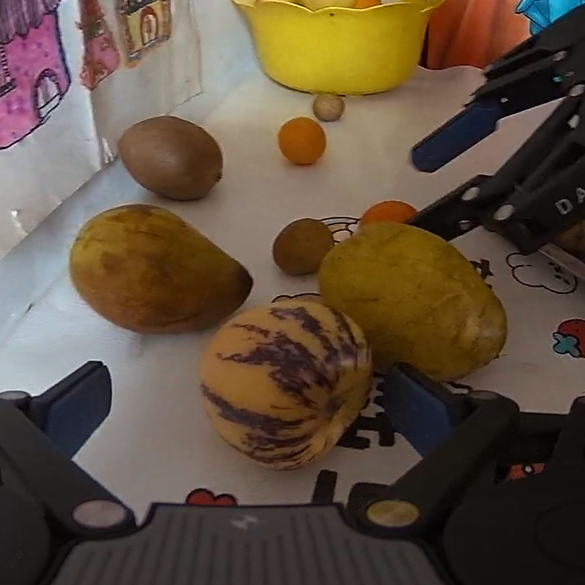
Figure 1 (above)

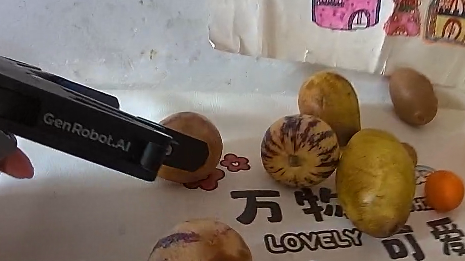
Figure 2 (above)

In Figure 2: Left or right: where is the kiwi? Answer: Right
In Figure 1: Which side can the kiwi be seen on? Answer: Left
